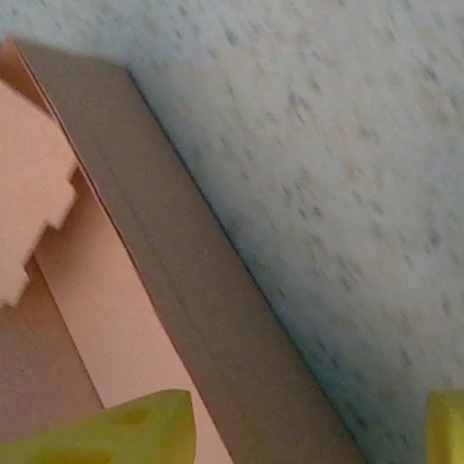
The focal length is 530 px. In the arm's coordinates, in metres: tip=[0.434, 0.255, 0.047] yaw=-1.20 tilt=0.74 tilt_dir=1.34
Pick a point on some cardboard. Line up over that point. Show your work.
Cardboard: at (162, 308)
Where the gripper would land: (398, 361)
Error right in the picture ≈ -0.042 m
Error up in the picture ≈ 0.013 m
Picture right, in the arm's axes = (cos(yaw), sin(yaw)) = (cos(-1.20), sin(-1.20)) = (0.362, -0.932)
Picture up, in the arm's axes = (-sin(yaw), cos(yaw)) = (0.932, 0.362)
Move = error right · picture right + error up · picture up = -0.042 · (0.362, -0.932) + 0.013 · (0.932, 0.362) = (-0.003, 0.044) m
Goal = tip + move = (0.434, 0.255) + (-0.003, 0.044) = (0.431, 0.299) m
Length of the move = √((-0.003)² + 0.044²) = 0.044 m
Already lined up (within 0.02 m)? 0.044 ≥ 0.02, so no
